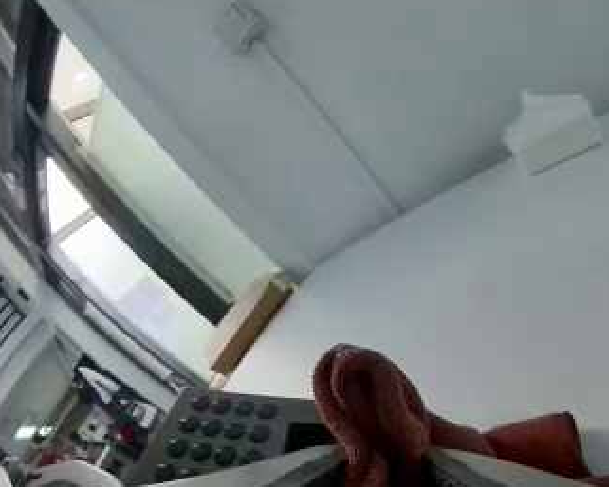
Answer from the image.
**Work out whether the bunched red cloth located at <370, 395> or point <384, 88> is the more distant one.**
Point <384, 88>

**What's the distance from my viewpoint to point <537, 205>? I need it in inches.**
Roughly 8.4 in

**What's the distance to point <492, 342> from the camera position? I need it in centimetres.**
Roughly 14.1 cm

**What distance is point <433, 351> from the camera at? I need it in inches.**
Roughly 7.0 in

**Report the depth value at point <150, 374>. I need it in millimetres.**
Roughly 3065 mm

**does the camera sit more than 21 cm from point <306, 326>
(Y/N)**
Y

